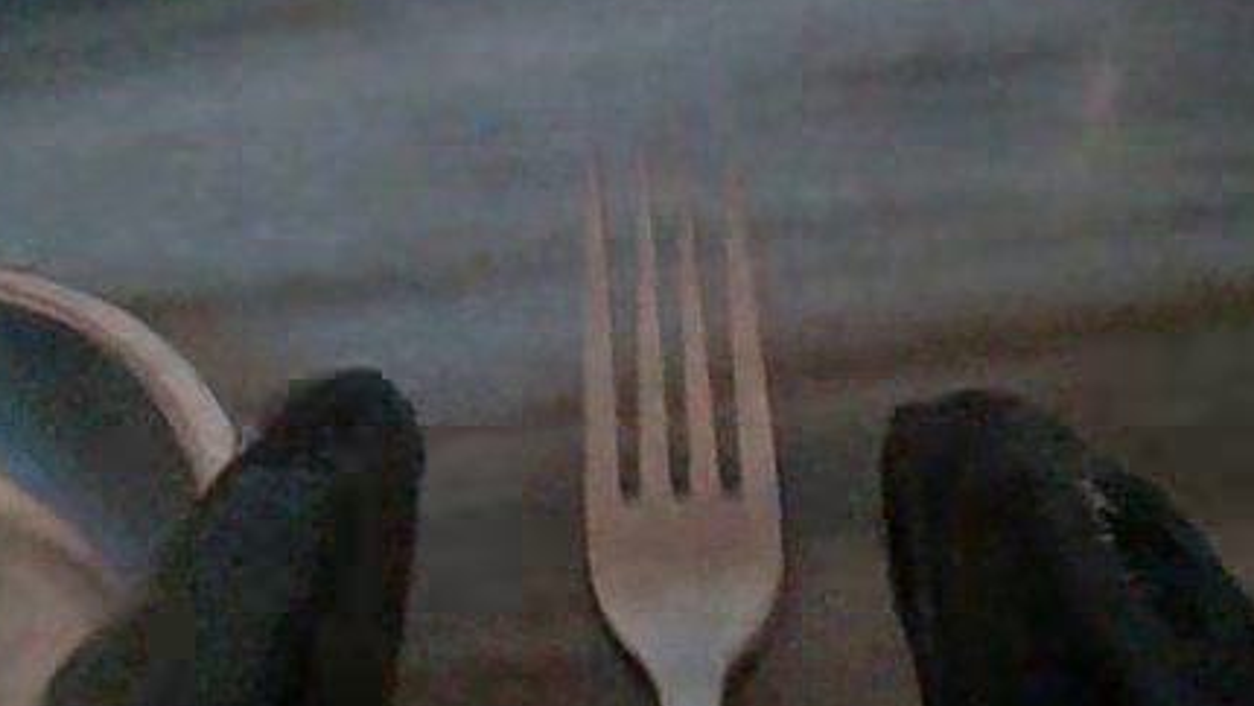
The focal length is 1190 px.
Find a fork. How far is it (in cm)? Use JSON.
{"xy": [680, 561], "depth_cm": 12.3}
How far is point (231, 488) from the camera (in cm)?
7.8
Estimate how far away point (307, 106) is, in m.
0.208
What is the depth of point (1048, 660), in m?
0.070
